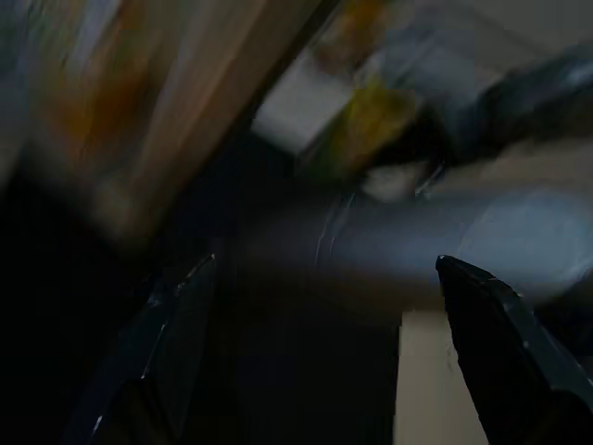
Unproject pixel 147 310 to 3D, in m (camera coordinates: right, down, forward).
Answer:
(-0.031, 0.018, 0.076)

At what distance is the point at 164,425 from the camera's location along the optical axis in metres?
0.07

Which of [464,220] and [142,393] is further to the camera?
[464,220]

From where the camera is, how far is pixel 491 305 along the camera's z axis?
0.270ft

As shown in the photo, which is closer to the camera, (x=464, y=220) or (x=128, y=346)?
(x=128, y=346)

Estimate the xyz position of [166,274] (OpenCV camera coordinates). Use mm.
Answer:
(-31, 13, 87)

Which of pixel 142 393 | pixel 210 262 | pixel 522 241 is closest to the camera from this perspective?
pixel 142 393

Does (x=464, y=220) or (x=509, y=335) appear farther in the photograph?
(x=464, y=220)

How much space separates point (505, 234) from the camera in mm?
216

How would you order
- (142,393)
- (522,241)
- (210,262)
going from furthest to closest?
(522,241) → (210,262) → (142,393)

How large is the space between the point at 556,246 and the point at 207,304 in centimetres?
20.2

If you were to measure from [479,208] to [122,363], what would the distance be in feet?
0.73

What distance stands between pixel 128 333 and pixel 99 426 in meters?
0.02

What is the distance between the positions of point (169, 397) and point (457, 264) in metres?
0.08

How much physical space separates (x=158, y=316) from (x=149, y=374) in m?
0.01

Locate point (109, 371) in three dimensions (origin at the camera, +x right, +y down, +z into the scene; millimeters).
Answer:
(-33, 26, 65)

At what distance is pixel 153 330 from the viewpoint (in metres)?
0.07

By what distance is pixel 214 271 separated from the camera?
108 millimetres

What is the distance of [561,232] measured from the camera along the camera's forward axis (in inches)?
8.39

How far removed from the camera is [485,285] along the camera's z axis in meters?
0.09

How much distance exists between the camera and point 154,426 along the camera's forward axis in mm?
70

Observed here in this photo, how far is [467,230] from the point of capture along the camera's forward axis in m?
0.22
